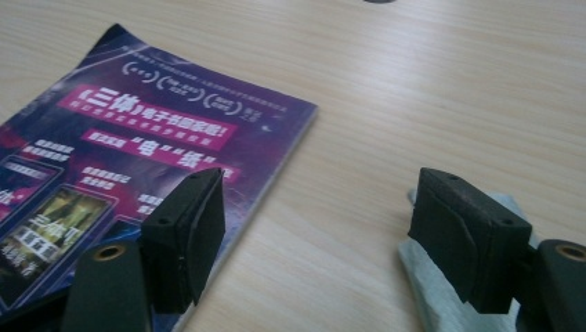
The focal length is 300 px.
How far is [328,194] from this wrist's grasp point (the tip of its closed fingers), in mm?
72

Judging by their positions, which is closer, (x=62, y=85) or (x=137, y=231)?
(x=137, y=231)

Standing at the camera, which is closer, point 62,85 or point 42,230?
point 42,230

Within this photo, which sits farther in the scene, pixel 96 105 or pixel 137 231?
pixel 96 105

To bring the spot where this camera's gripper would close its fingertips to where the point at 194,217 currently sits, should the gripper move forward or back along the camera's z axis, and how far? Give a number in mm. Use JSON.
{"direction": "back", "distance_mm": 37}

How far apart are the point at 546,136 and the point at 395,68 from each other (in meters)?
0.115

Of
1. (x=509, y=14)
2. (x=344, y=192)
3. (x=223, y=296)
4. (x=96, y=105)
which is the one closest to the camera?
(x=223, y=296)

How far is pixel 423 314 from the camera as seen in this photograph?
13.9 cm

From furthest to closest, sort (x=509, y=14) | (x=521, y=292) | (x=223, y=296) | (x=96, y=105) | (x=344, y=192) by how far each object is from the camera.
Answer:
1. (x=509, y=14)
2. (x=96, y=105)
3. (x=344, y=192)
4. (x=223, y=296)
5. (x=521, y=292)

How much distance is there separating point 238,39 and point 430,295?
9.90 inches

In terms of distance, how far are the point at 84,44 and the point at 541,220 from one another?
1.256ft

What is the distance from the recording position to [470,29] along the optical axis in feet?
0.897

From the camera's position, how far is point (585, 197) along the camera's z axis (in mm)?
177

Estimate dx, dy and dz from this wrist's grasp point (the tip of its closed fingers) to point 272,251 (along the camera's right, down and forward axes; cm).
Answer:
(-1.9, 4.0, 5.1)

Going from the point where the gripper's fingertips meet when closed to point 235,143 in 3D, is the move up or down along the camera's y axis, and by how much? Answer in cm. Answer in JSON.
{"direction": "up", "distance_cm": 2.1}

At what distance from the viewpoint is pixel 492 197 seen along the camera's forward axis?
17.4cm

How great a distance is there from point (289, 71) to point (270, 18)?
0.272ft

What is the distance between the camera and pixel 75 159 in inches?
7.60

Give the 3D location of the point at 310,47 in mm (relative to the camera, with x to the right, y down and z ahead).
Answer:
(16, -104, 265)

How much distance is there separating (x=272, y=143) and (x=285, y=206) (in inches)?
1.73

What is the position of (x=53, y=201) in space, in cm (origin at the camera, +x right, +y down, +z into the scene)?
(-14.2, 2.1, 17.7)

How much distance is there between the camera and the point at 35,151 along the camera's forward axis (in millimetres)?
197

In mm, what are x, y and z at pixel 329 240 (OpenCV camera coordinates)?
(21, 41, 167)

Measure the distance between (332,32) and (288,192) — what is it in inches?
6.81

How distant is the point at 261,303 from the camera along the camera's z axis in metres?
0.149

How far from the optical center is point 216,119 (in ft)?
0.684

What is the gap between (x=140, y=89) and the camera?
0.228 metres
